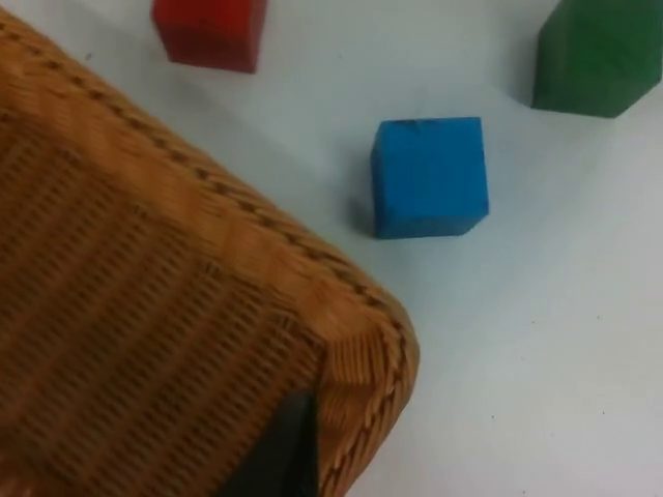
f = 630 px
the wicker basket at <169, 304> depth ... 0.33 m
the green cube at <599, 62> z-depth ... 0.32 m
